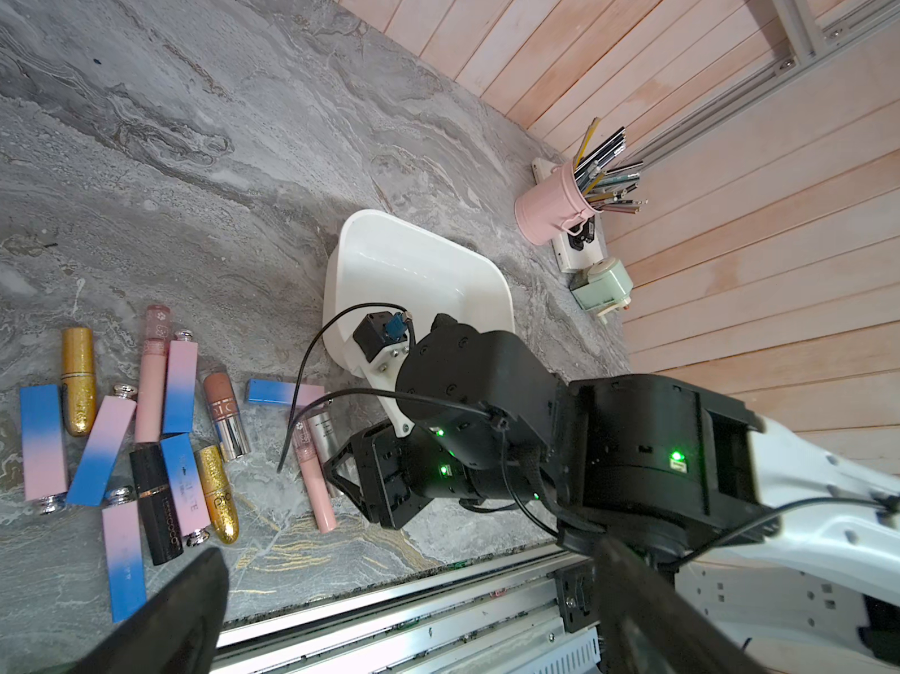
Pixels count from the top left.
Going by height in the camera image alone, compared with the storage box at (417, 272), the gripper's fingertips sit lower.
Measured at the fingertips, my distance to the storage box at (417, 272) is 0.412 metres.
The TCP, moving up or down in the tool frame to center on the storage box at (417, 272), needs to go 0.055 metres down.
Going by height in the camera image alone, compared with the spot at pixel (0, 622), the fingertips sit higher.
